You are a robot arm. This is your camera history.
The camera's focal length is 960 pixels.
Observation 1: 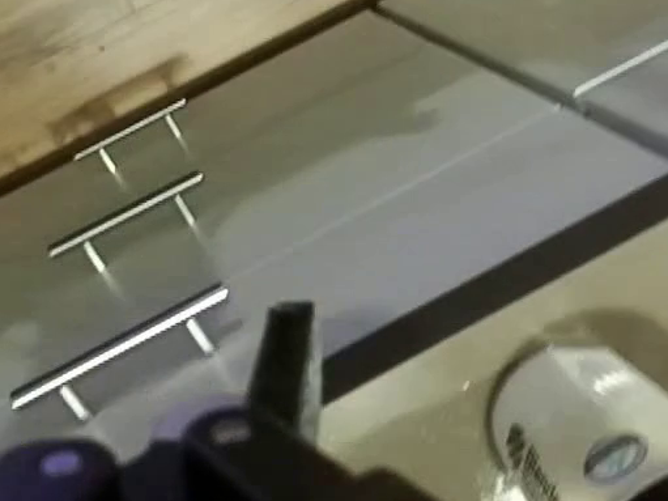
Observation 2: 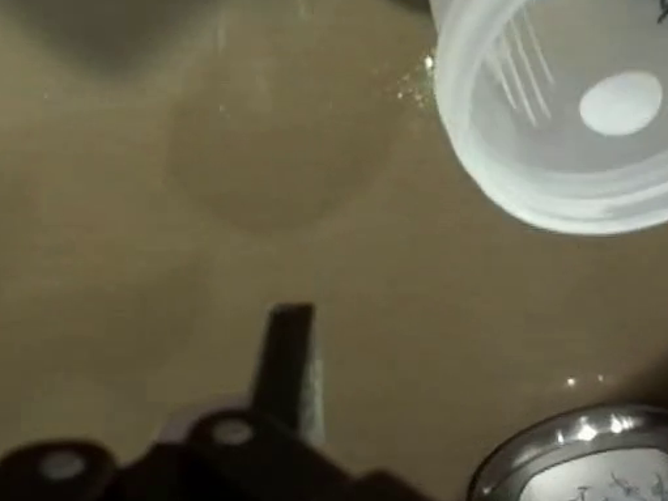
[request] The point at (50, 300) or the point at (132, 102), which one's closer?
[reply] the point at (132, 102)
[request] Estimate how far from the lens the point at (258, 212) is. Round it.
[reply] about 48cm
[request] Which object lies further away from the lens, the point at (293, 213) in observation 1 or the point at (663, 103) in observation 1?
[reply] the point at (293, 213) in observation 1
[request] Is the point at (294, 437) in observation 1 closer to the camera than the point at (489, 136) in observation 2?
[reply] yes
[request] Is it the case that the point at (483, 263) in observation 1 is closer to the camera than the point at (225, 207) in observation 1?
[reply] yes
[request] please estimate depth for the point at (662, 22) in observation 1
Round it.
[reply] about 62cm
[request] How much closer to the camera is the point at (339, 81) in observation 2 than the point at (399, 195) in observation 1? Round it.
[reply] 15cm
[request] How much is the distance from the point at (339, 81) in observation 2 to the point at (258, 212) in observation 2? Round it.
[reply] about 9cm
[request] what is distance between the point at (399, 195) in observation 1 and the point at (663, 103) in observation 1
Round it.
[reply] about 16cm
